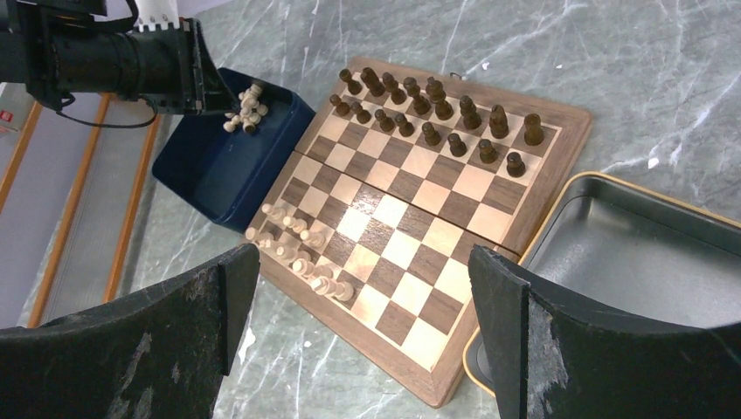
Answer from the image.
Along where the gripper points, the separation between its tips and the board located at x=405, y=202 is 0.165 m.
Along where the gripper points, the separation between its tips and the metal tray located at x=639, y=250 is 0.085 m.
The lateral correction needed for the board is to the right.
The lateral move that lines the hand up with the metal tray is 0.214 m right.
